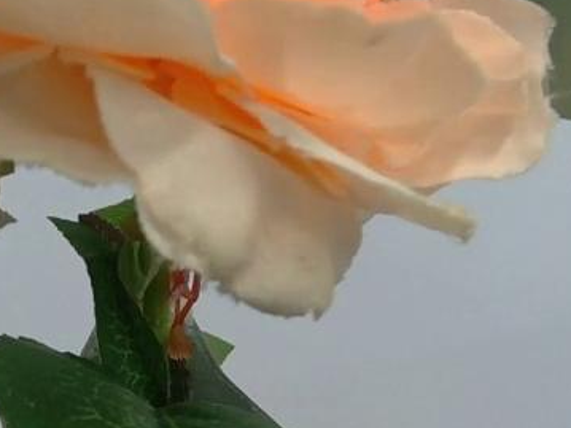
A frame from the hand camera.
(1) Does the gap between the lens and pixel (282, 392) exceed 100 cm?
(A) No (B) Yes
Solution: A
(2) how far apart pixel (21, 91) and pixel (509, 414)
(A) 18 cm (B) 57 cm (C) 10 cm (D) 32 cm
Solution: B
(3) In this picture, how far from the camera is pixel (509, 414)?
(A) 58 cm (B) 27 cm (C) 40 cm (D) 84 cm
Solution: A
